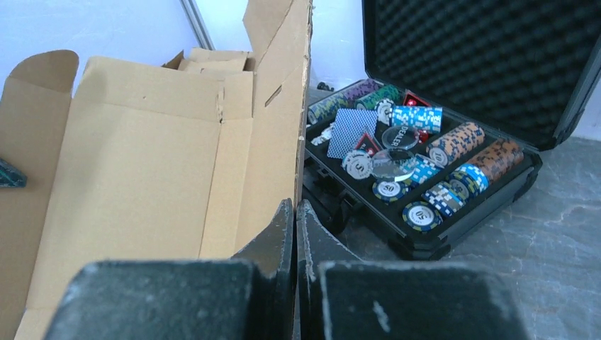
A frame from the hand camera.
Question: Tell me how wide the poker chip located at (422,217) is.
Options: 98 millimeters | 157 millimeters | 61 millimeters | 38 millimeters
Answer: 38 millimeters

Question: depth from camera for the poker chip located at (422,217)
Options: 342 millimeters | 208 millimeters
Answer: 342 millimeters

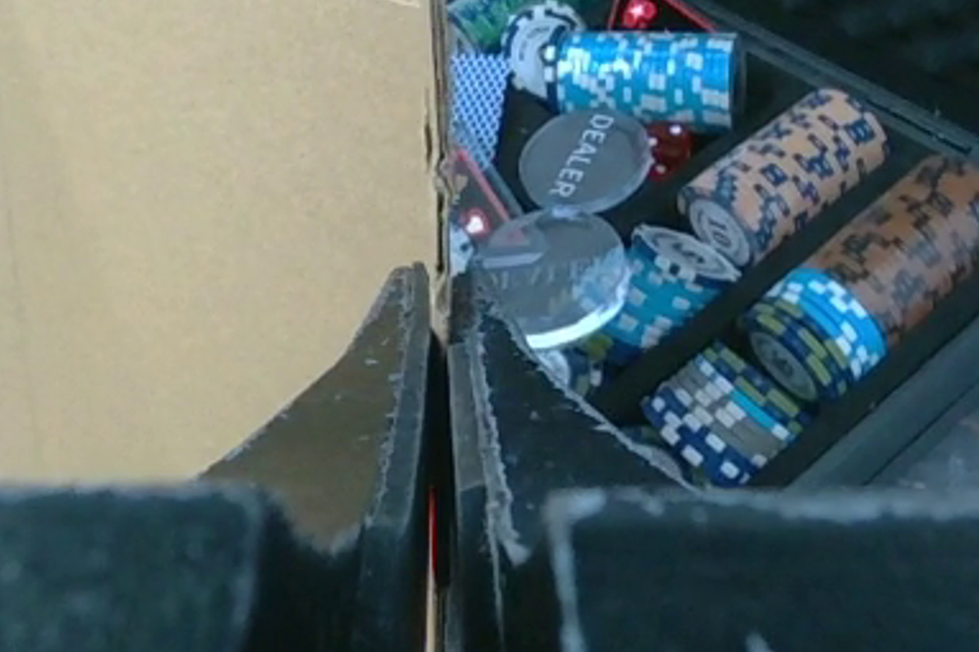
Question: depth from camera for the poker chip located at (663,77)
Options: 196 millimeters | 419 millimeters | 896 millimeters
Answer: 419 millimeters

